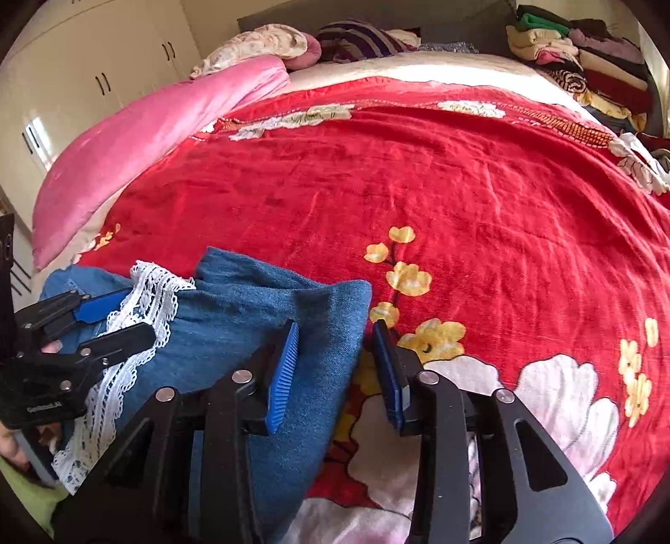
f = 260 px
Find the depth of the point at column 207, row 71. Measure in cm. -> 75.8
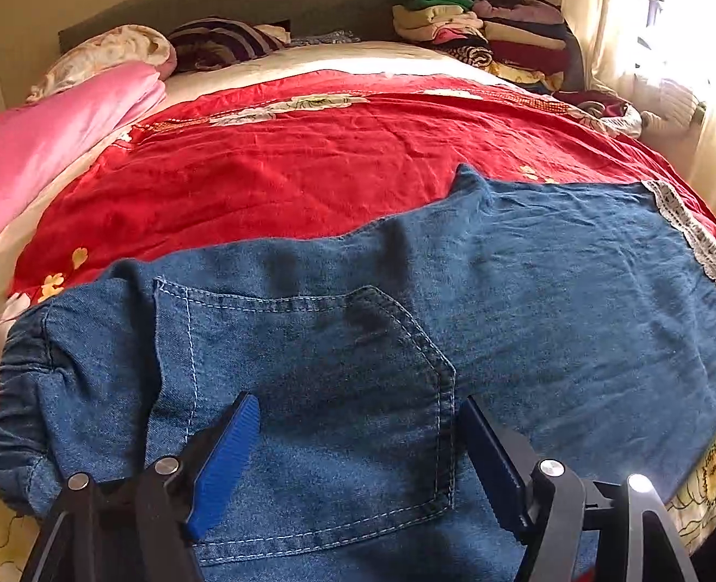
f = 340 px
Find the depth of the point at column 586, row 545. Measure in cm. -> 6.9
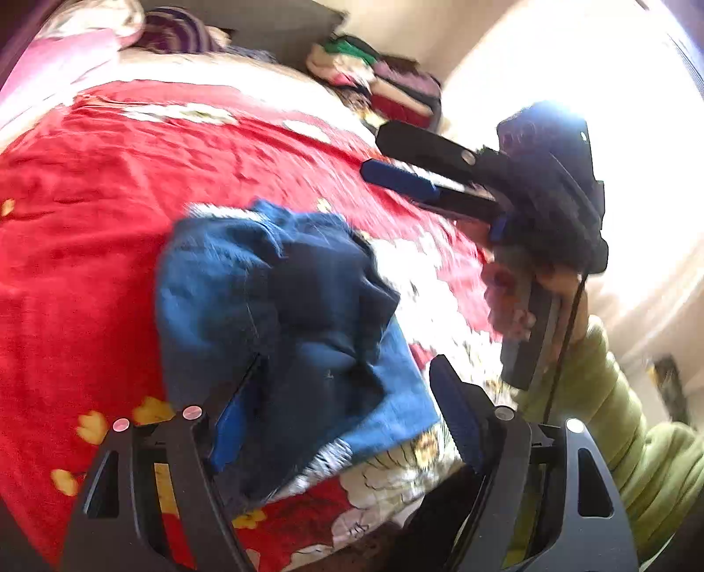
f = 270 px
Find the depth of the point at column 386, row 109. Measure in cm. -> 150.7
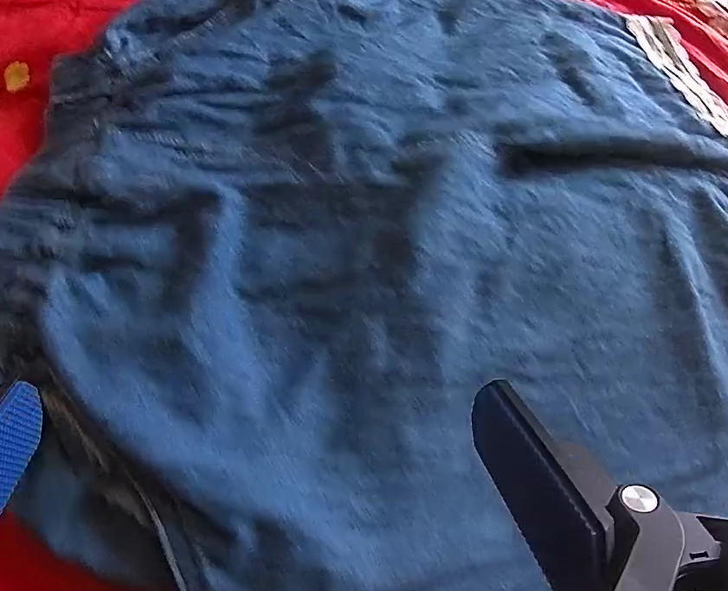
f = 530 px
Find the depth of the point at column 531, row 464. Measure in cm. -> 9.1
